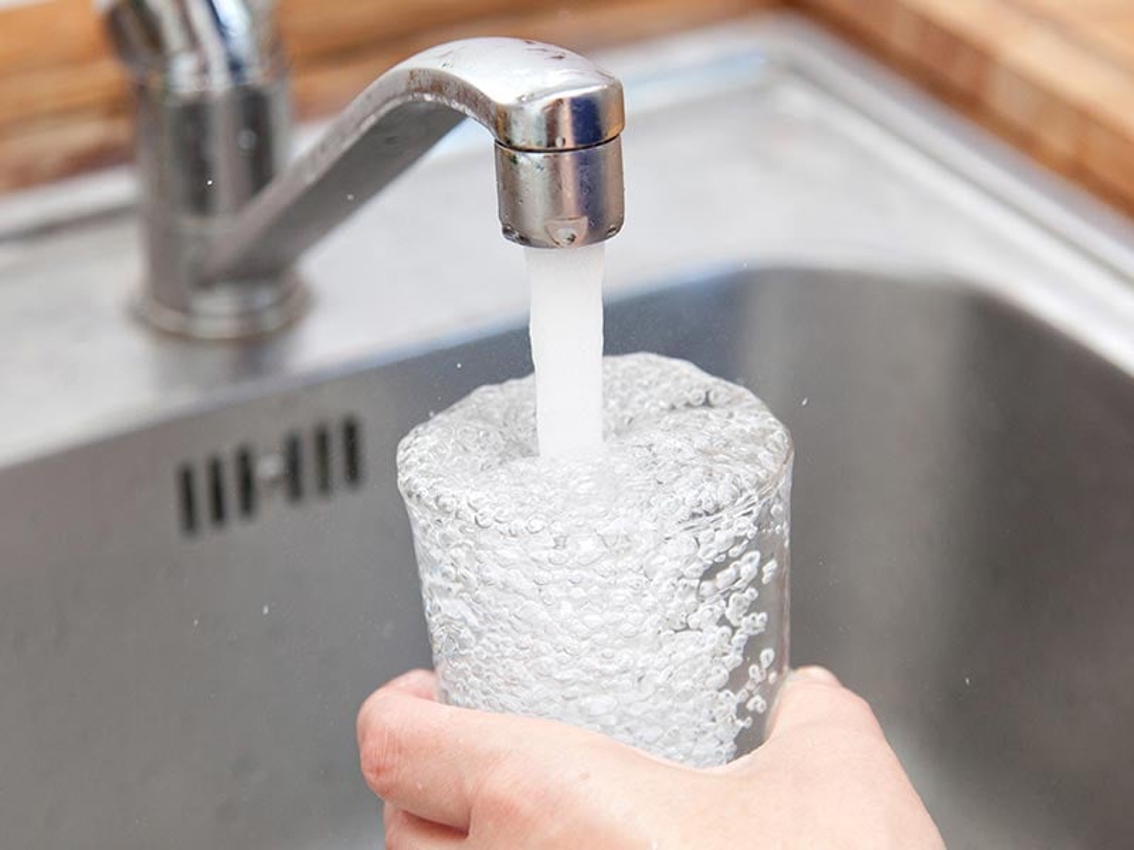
Quick check: width of the clear glass tumbler at column 611, row 561? No need to be exact. -> Roughly 0.08 meters
Estimate the camera's range to the faucet base at column 228, row 312. No need to be exact. -> Roughly 0.76 meters
Can u tell how long the faucet base at column 228, row 312 is
No need to be exact. -> Roughly 0.05 meters
Straight-line distance, the clear glass tumbler at column 611, row 561 to the faucet base at column 228, row 312? No need to be exact. -> Roughly 0.25 meters
